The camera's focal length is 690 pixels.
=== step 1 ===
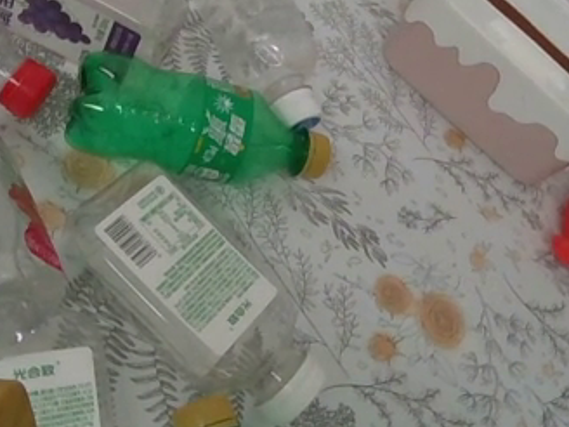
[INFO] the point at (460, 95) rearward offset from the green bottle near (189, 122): 15.1cm
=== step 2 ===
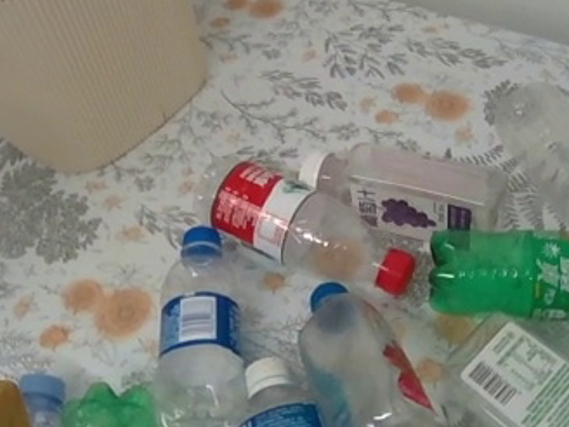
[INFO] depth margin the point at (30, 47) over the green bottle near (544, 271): 9.0cm
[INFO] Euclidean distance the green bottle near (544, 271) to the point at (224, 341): 21.4cm
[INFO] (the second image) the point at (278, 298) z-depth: 53.3cm
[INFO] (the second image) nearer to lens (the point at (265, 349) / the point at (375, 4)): the point at (265, 349)
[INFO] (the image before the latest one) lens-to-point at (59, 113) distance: 41.5cm
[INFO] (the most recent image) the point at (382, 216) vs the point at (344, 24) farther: the point at (344, 24)
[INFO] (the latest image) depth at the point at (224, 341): 46.0cm
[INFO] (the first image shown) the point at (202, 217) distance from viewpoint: 38.1cm
